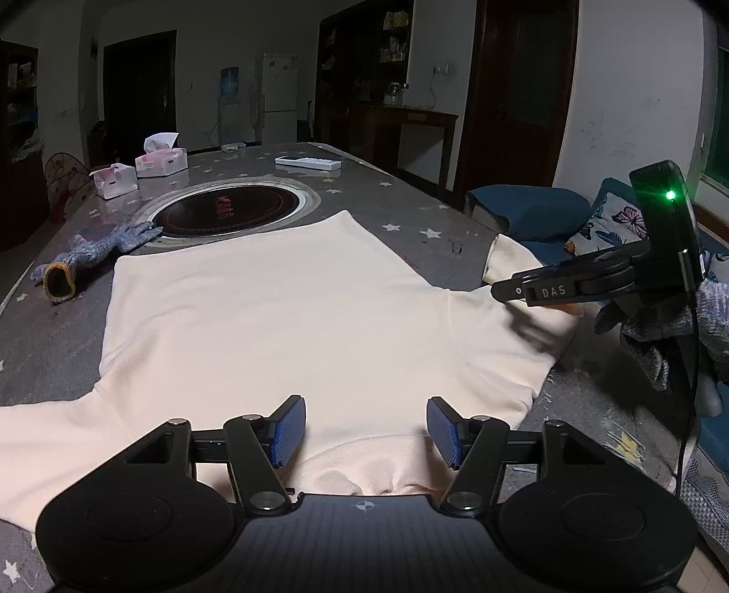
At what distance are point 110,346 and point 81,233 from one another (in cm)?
37.9

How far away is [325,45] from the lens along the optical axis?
3563mm

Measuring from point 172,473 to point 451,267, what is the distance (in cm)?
33.0

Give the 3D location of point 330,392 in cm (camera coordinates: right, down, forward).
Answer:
(-2.2, 4.2, 19.7)

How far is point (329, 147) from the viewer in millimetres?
917

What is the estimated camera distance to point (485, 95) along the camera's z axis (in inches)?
75.59

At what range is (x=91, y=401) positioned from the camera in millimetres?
151

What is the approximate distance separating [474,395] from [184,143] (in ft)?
16.416

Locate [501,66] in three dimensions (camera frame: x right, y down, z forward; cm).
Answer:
(96.8, -182.4, 178.1)

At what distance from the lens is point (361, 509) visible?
0.058m

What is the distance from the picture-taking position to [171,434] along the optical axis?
79 mm

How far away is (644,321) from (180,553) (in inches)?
9.00

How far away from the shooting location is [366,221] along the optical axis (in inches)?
17.16

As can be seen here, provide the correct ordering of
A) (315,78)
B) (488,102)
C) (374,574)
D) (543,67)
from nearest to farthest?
1. (374,574)
2. (543,67)
3. (488,102)
4. (315,78)

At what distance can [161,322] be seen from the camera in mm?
229

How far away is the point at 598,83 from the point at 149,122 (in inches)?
190.86

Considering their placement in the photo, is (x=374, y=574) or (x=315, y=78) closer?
(x=374, y=574)

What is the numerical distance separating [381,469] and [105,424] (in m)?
0.162

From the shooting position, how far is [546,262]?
1.101 meters

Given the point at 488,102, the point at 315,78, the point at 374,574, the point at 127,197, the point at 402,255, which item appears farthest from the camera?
the point at 315,78

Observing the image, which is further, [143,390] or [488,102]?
[488,102]

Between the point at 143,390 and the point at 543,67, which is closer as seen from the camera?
the point at 143,390

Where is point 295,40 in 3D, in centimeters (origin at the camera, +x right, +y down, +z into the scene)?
(-99.8, -389.9, 343.8)
